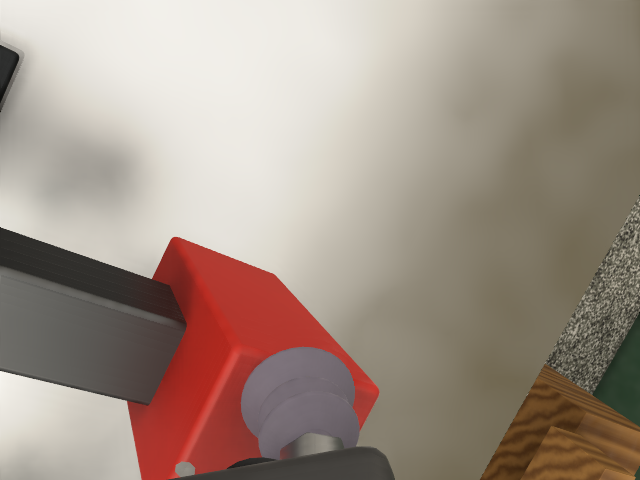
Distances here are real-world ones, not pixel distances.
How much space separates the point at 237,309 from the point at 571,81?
325mm

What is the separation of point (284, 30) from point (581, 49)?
7.90 inches

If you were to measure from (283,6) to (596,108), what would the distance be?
0.229 metres

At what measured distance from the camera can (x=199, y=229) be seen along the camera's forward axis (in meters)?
0.320

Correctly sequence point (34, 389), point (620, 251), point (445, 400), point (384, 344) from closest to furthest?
point (34, 389)
point (384, 344)
point (445, 400)
point (620, 251)

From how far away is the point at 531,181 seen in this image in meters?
0.399

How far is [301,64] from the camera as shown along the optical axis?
1.034 feet

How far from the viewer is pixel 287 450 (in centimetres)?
10.9

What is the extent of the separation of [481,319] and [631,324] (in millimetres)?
1645

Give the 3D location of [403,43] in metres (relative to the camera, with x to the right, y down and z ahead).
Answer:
(0.047, -0.110, 0.334)

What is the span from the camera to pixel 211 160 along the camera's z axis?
312 mm

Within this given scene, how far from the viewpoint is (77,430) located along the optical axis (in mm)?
328

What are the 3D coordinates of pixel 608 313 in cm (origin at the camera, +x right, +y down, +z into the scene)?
(85.1, 21.7, 176.6)

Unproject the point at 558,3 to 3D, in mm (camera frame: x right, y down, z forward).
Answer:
(146, -144, 365)

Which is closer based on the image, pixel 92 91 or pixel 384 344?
pixel 92 91

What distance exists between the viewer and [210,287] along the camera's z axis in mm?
153

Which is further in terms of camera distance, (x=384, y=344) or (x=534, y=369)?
(x=534, y=369)

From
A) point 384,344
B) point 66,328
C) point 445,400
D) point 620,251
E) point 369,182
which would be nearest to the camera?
point 66,328

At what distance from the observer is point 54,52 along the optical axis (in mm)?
270

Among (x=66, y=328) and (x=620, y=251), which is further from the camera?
(x=620, y=251)

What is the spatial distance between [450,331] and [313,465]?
14.25 inches

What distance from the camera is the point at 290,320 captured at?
6.30 inches

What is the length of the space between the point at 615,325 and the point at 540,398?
1.949 feet
